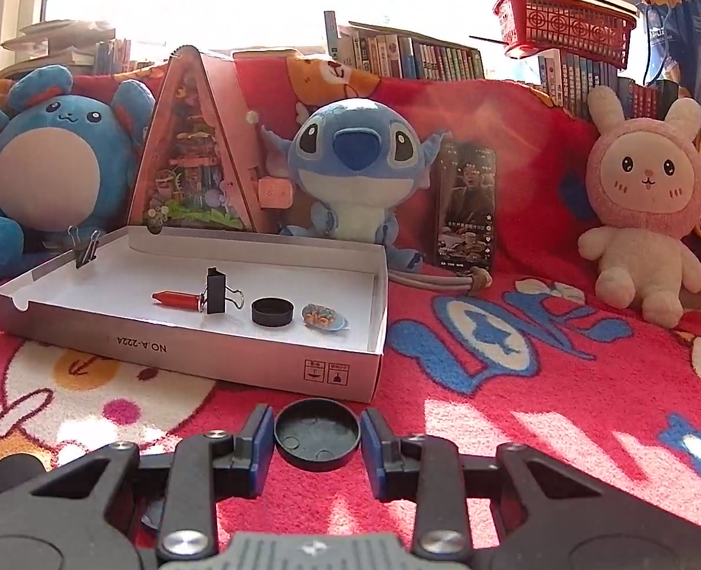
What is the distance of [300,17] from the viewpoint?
2.293 ft

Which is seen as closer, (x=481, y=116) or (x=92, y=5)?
(x=481, y=116)

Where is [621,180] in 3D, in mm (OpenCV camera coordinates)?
(326, -128, 447)

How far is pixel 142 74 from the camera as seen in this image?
50.8cm

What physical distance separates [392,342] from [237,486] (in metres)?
0.256

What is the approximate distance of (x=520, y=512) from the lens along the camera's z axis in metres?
0.066

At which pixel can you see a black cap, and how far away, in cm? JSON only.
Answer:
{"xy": [317, 433], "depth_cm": 14.5}

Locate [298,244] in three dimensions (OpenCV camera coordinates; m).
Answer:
(-0.055, -0.043, 0.465)

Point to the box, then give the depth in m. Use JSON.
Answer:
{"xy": [180, 341], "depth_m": 0.259}

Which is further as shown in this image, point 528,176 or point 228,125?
point 528,176

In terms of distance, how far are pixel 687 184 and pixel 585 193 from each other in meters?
0.156

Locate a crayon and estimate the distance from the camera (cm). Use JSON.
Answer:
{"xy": [174, 300], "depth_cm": 35.0}

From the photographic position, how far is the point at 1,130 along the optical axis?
1.354ft

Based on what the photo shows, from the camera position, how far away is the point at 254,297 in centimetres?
38.9

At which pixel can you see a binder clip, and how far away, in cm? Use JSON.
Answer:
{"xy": [218, 291], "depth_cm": 34.6}

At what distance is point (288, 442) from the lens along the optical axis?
0.140 meters

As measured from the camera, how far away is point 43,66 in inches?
19.05

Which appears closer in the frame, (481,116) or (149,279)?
(149,279)

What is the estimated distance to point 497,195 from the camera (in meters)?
0.535

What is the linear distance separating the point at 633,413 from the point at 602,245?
0.923 feet

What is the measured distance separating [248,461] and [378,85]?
0.545 meters
